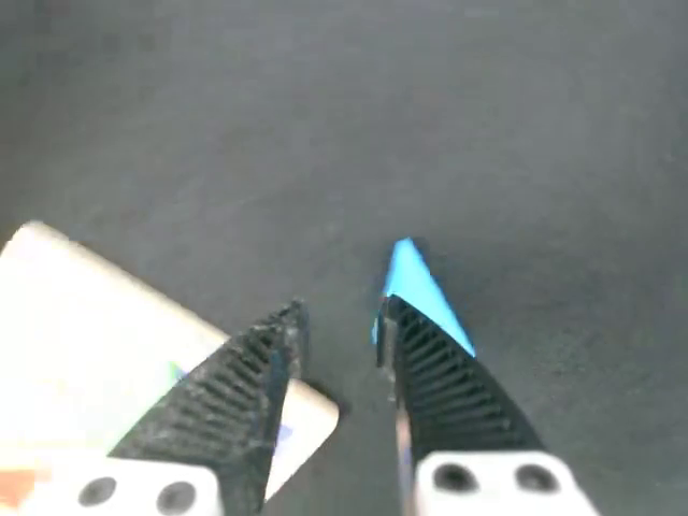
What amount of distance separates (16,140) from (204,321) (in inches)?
3.10

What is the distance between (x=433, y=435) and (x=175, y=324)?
107mm

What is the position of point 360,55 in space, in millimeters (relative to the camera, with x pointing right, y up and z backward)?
(6, 55, -138)

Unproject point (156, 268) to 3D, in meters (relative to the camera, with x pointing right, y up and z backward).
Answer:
(-0.059, -0.006, -0.160)

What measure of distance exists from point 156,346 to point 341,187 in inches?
3.32

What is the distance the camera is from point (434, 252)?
0.522ft

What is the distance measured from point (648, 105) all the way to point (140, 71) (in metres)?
0.148

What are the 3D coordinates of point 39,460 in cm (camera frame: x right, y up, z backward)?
(-11.2, -7.9, -18.3)

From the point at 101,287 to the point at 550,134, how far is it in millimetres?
149

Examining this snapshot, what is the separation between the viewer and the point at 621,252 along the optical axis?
161 mm

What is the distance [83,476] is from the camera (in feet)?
0.249

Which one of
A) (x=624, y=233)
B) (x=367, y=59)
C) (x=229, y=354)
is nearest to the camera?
(x=229, y=354)

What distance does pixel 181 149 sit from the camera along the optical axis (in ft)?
0.480

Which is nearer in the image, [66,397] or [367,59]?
[367,59]

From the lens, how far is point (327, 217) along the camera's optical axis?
15.4cm

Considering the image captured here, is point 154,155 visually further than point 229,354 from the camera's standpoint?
Yes

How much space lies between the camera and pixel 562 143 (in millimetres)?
148

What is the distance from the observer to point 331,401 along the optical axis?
0.590ft

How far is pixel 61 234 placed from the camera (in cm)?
15.5

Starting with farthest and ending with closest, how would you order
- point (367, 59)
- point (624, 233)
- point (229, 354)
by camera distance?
1. point (624, 233)
2. point (367, 59)
3. point (229, 354)

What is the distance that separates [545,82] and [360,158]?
5.7 cm

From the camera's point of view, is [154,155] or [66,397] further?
[66,397]

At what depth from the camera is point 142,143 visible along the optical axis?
0.145 meters
